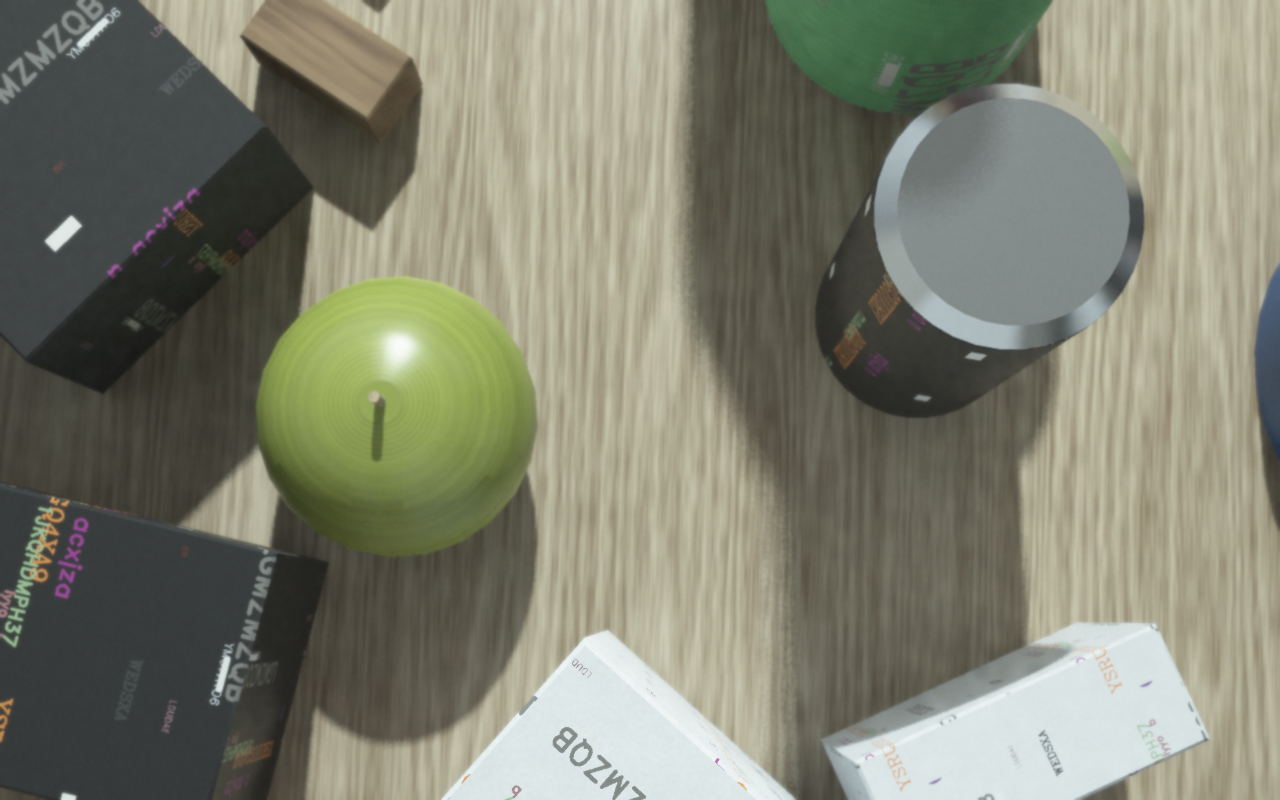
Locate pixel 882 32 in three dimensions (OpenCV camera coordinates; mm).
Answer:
(57, -86, 436)

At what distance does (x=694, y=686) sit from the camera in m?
0.484

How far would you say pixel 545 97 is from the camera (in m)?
0.502

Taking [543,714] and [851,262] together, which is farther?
[851,262]

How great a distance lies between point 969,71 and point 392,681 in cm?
21.4

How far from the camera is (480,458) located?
0.437 m

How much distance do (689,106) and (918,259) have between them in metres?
0.156

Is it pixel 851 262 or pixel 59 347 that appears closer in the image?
pixel 851 262

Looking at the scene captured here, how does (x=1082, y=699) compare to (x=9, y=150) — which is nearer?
(x=1082, y=699)

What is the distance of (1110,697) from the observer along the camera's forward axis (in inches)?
16.07

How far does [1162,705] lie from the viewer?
408mm

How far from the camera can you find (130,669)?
41.4cm

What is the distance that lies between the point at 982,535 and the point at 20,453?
25.3 centimetres

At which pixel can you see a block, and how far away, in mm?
(334, 62), 477 mm

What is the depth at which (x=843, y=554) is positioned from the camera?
1.600ft

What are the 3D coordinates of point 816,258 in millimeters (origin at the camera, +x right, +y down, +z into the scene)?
(47, -38, 497)

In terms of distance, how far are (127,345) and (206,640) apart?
3.87 inches

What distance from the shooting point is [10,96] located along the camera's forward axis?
1.434 feet
